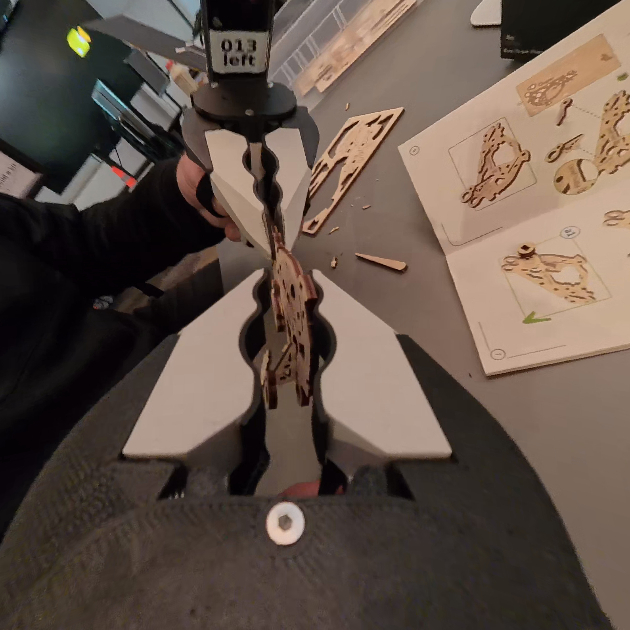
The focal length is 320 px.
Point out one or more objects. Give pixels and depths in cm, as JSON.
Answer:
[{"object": "grey table", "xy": [544, 429], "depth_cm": 15.3}]

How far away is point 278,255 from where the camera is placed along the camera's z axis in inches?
6.30

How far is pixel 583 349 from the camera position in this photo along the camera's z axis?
0.513 ft

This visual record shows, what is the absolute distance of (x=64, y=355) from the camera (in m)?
0.279

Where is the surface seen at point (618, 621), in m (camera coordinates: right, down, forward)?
(0.100, 0.101, 0.119)

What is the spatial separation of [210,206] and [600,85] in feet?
0.829

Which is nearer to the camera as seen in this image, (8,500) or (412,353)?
(412,353)

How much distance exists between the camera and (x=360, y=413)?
2.89 inches

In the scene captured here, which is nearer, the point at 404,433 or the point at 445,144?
the point at 404,433

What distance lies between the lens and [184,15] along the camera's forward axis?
11.964 feet

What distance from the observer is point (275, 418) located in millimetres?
250

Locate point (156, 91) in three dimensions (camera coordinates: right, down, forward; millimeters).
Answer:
(-1270, -1779, 2370)

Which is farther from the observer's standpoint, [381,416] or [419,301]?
[419,301]

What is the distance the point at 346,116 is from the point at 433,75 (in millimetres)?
118

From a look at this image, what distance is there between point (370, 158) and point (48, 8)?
12.754 feet

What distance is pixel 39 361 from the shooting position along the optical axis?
0.849 feet

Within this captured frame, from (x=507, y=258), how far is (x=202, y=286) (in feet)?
1.325

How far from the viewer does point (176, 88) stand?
3735 millimetres
